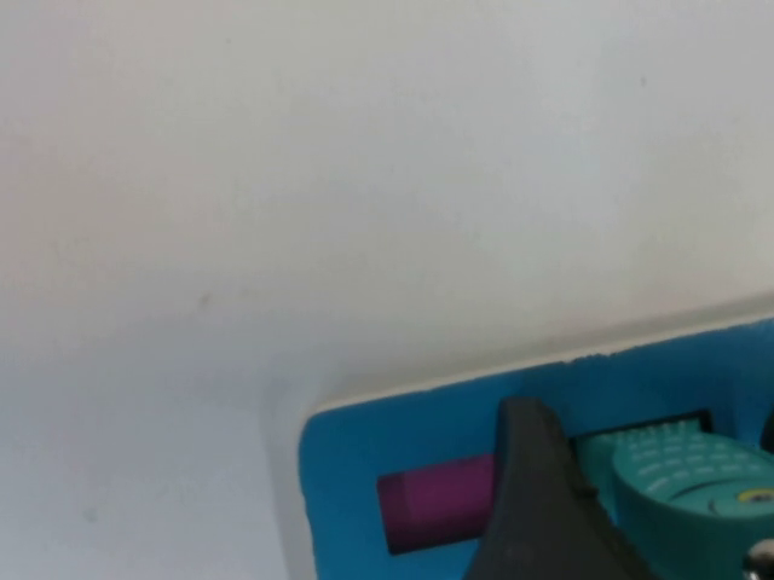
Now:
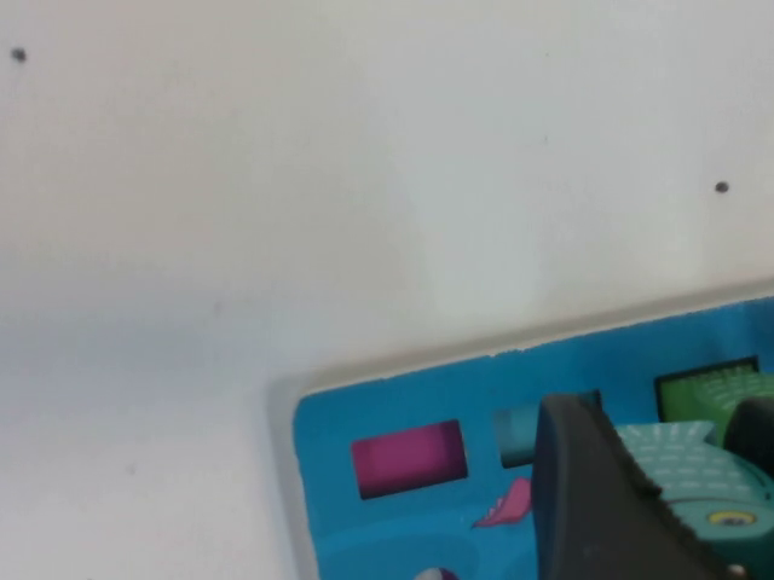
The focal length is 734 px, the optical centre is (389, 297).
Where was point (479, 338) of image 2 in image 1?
[548, 339]
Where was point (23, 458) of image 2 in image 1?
out of view
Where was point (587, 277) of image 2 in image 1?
[693, 258]
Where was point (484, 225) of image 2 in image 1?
[557, 187]
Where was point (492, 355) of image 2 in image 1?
[568, 361]
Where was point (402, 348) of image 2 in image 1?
[445, 351]
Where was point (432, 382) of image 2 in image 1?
[487, 397]
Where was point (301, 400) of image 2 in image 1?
[310, 420]
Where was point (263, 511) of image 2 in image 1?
[258, 566]
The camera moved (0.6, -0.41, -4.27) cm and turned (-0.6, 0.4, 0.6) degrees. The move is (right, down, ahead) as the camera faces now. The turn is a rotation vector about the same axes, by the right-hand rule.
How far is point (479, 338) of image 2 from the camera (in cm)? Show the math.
Same point in image 1: (548, 339)
Lens distortion: small
Corrected for the turn = (548, 339) rotated by (0.6, -0.4, -0.6) degrees = (543, 330)
Disparity in x = 543 − 479 = 64 px
Pixels from centre = 543 − 389 = 154 px
Depth = (focal length × move right − pixels from centre × move ahead) / disparity = (734 × 0.6 − 154 × (-4.27)) / 64 = (440.4 − (-657.58)) / 64 = 1097.98 / 64 = 17.2 cm
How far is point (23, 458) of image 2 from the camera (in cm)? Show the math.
Same point in image 1: out of view, so can't triangulate
Depth ≈ 17.0 cm
